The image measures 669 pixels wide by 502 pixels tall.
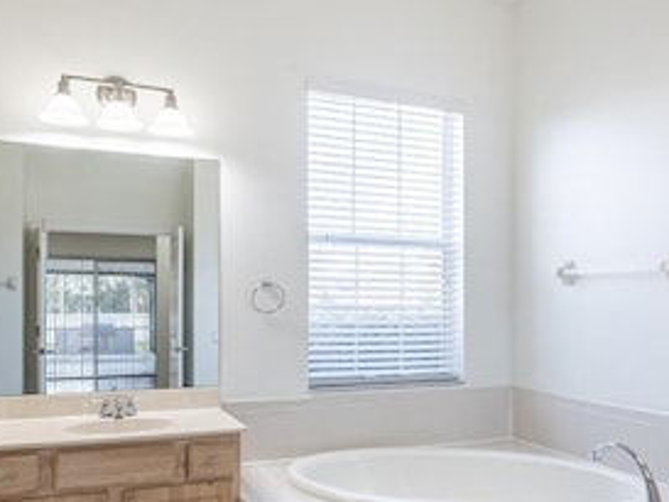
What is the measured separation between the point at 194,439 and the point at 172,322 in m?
0.68

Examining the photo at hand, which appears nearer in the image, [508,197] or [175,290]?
[175,290]

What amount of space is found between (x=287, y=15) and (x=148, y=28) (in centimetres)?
67

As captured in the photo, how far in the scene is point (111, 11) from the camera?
9.72 ft

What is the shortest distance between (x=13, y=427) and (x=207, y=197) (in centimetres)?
126

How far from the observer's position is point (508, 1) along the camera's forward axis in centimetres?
373

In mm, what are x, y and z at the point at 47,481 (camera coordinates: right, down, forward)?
(-1007, 815, 2249)

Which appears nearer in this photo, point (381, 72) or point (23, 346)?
point (23, 346)

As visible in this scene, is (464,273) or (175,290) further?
(464,273)

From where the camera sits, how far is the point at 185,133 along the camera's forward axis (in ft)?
9.80

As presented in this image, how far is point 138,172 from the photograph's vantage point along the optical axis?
2.97 m

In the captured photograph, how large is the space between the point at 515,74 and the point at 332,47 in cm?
109

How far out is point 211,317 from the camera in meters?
3.01

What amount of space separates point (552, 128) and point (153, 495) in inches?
102

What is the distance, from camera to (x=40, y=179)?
2.83 meters

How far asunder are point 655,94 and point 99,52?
240cm

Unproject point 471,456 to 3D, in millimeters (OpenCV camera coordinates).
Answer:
(672, 1017, 3143)

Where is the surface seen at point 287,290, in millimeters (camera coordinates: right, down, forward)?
(-225, 201, 3176)

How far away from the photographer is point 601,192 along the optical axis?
3.10 metres

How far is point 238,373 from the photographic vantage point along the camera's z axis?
3047mm

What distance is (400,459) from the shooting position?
3.10 meters
